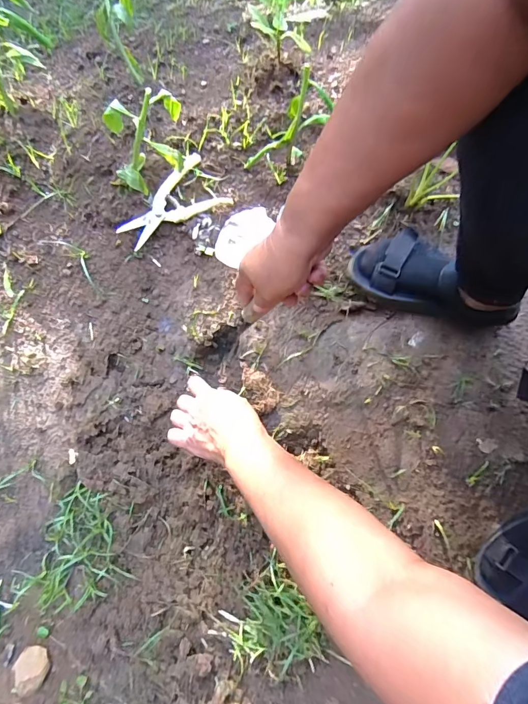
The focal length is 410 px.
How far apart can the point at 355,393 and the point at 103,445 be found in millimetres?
380

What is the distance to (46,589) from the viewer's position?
0.529m

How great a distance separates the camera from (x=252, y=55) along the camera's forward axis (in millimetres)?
829

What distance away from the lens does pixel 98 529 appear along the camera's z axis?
0.546 m

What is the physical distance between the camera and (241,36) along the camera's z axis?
0.856 metres

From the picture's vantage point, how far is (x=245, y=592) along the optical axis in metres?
0.525

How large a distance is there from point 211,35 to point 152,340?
69.9 cm

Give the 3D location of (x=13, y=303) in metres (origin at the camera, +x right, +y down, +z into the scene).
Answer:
(-0.403, -0.078, 0.634)

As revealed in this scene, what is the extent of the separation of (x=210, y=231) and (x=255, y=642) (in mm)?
566

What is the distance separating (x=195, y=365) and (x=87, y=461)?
0.677ft

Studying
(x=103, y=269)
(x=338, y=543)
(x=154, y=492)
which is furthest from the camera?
(x=103, y=269)

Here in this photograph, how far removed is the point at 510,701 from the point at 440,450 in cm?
46.0

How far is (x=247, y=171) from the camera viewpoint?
0.680 meters

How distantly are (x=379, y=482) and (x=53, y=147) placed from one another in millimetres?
734

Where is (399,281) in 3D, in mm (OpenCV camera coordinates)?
(199, -105, 624)

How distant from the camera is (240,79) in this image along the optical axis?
2.453 ft

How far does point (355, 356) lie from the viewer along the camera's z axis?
64.4cm

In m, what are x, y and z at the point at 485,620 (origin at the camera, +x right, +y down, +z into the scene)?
(0.110, 0.134, 0.215)

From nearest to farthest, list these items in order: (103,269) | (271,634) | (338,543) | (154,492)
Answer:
(338,543)
(271,634)
(154,492)
(103,269)

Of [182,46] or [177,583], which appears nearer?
[177,583]

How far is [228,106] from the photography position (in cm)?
71.0

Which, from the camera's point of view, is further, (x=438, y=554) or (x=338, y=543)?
(x=438, y=554)

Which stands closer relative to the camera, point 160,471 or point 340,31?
point 160,471
